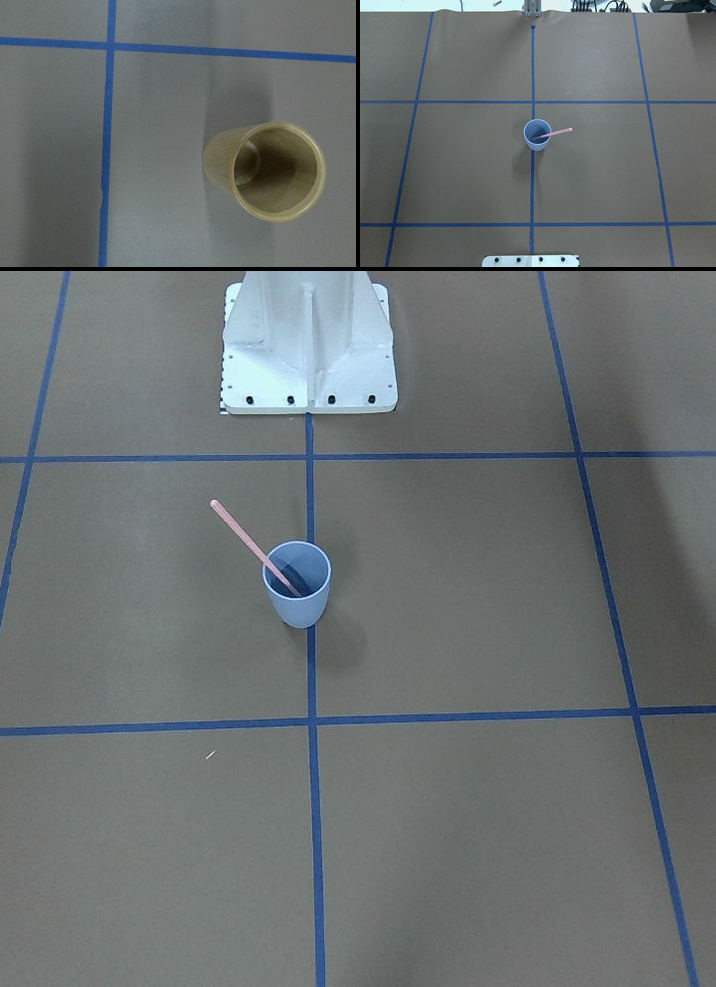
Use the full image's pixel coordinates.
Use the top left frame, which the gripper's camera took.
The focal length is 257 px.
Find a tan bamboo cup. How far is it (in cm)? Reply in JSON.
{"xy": [267, 169], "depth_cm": 31.8}
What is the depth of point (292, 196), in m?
0.235
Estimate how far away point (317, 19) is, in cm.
35.5
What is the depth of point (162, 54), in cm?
33.7
